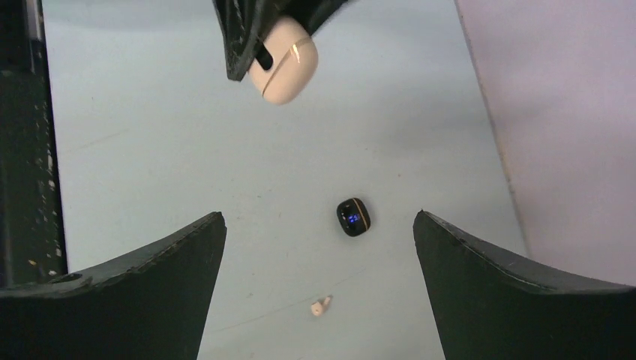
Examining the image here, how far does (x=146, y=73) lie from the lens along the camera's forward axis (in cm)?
41.4

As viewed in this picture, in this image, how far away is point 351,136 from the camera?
51.3cm

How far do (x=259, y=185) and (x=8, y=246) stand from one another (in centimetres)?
26.9

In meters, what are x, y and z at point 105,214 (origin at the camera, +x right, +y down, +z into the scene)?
(-0.247, 0.038, 0.366)

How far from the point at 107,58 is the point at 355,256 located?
420 millimetres

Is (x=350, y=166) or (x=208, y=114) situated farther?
(x=350, y=166)

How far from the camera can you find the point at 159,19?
43.4cm

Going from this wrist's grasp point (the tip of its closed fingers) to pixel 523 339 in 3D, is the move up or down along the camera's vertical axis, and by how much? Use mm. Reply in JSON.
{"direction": "down", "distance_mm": 18}

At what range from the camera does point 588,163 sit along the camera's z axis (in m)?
0.521

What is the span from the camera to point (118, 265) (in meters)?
0.085

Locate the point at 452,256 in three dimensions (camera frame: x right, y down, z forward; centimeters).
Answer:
(4.4, 2.5, 10.7)

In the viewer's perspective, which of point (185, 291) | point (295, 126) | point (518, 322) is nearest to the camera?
point (518, 322)

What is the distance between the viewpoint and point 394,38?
59.2 cm

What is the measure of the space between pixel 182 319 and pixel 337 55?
0.505 meters

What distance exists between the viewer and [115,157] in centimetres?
38.2

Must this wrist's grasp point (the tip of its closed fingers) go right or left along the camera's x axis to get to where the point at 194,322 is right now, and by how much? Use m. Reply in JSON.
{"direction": "left", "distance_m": 0.044}

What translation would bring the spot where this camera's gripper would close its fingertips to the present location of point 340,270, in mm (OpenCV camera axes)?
(29, 110, 312)

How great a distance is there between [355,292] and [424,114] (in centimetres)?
33.5

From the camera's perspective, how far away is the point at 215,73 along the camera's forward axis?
1.474ft

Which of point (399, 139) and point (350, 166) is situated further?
point (399, 139)

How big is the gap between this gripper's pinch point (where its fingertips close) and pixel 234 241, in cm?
29.3

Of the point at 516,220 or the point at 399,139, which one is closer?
the point at 399,139

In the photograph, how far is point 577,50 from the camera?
1.687 ft

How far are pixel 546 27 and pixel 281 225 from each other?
0.561m

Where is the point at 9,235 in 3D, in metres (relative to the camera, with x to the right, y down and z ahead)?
(-0.320, 0.055, 0.329)

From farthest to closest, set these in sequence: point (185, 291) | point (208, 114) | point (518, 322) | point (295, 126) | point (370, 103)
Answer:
point (370, 103) > point (295, 126) > point (208, 114) > point (185, 291) > point (518, 322)

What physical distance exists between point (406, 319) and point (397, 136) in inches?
11.49
